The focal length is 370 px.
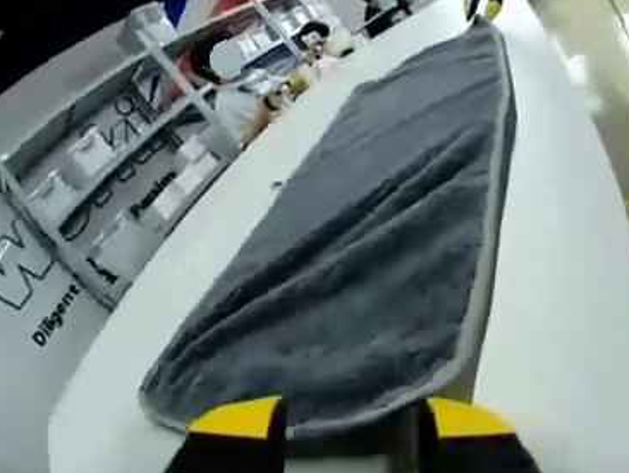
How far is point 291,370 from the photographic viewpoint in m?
0.205

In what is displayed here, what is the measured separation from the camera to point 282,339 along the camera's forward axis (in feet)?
0.787

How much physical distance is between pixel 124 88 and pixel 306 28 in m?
1.677

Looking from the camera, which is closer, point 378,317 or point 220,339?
point 378,317

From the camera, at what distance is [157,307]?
1.926 ft

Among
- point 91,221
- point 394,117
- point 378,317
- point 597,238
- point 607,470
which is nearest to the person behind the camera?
point 607,470

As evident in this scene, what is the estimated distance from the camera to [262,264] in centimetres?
33.6

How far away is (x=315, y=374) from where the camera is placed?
0.187 m

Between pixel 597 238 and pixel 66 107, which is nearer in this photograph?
pixel 597 238

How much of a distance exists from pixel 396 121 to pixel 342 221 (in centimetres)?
17.4

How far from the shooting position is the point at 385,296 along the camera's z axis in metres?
0.202

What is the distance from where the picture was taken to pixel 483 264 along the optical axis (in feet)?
0.549

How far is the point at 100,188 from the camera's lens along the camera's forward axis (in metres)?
2.522

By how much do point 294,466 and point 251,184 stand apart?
0.655 meters

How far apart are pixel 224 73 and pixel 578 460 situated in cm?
199.1

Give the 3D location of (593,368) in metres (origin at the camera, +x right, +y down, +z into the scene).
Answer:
(0.097, 0.048, 0.094)

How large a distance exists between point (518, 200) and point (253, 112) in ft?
5.641

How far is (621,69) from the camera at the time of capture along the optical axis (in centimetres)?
131.9

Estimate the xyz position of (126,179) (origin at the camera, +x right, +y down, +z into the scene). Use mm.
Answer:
(-1576, -458, 2696)

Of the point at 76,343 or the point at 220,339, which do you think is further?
the point at 76,343

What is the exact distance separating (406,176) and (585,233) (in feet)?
0.522

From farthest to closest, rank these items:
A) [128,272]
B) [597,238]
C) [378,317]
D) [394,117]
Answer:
[128,272] > [394,117] > [378,317] > [597,238]

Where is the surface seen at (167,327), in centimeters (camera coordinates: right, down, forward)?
(-20.6, 12.4, 46.2)
